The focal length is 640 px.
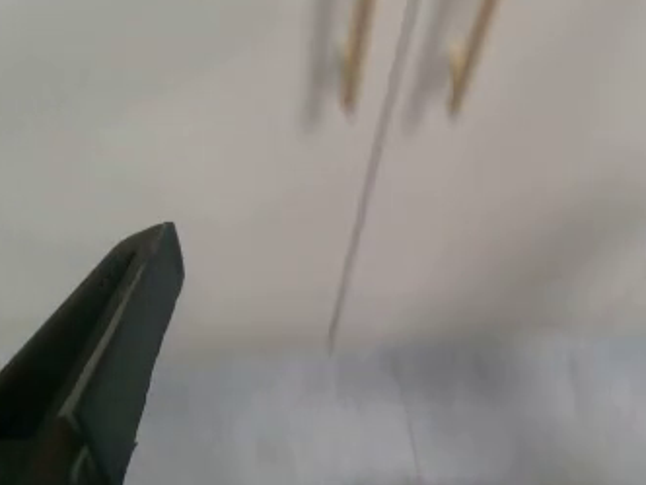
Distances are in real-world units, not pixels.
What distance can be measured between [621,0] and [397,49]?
0.165 m

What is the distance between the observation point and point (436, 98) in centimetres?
49.7

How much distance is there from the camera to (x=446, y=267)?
0.701 m

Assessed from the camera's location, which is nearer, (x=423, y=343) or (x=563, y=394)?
(x=423, y=343)

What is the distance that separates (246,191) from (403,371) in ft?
1.702

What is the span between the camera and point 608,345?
1055 mm

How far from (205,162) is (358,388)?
1.738 ft

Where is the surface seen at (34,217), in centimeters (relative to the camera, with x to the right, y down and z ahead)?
(-23.4, -2.0, 53.6)

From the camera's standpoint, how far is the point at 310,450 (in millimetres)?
876

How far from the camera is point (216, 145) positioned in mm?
502

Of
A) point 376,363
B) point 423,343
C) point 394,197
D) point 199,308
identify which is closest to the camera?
point 394,197

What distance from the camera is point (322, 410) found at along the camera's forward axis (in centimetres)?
91.4

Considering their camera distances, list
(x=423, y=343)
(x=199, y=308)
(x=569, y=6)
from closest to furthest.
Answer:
(x=569, y=6)
(x=199, y=308)
(x=423, y=343)

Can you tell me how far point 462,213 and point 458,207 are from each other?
1.0cm

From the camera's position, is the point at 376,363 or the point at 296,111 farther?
the point at 376,363

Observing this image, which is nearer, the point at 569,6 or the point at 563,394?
the point at 569,6

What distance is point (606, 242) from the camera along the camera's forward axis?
710 millimetres

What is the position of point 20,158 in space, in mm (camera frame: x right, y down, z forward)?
(-221, -61, 485)

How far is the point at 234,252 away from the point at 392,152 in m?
0.183

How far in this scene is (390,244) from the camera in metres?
0.646

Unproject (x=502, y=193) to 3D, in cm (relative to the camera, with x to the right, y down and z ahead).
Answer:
(17.4, -4.7, 60.8)

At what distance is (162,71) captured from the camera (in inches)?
17.39

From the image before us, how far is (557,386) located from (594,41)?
65.8cm
